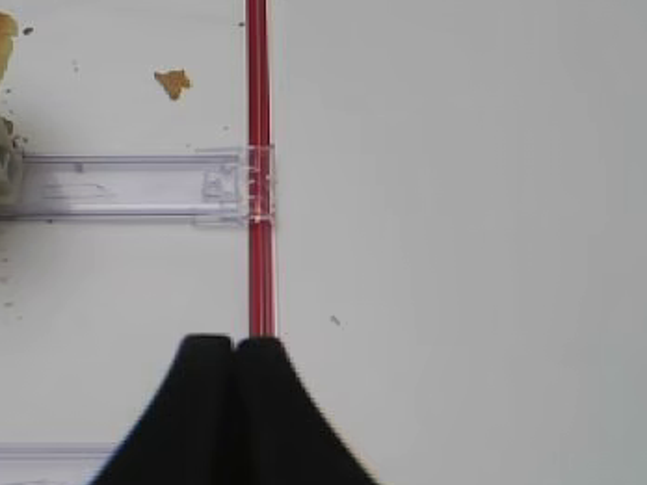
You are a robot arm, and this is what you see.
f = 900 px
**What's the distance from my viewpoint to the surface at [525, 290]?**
approximately 15.3 in

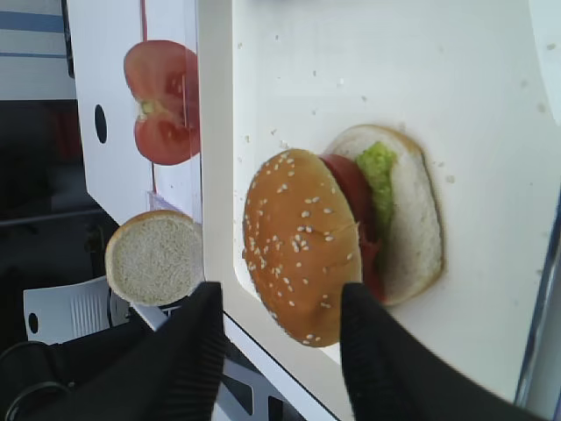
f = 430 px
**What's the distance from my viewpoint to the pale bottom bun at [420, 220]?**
approximately 7.4 in

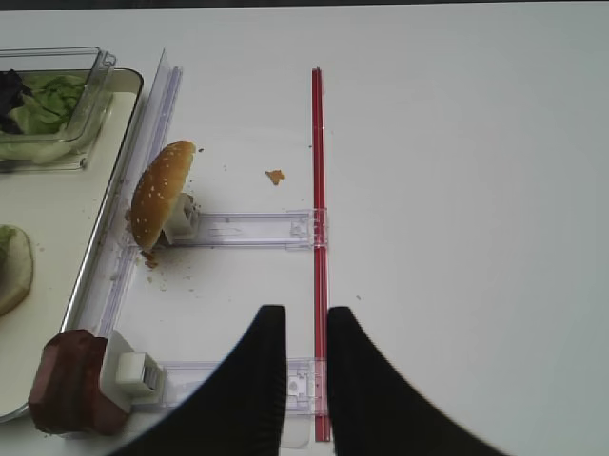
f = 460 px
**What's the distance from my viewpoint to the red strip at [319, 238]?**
approximately 15.8 in

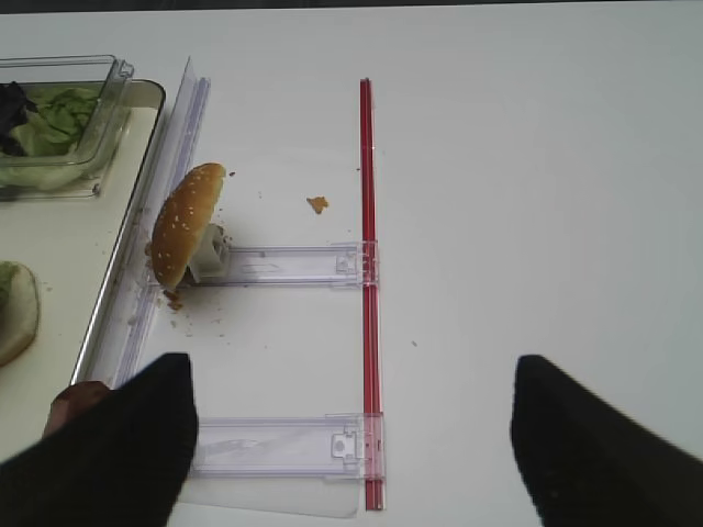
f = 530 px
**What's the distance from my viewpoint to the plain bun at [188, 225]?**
approximately 13.2 in

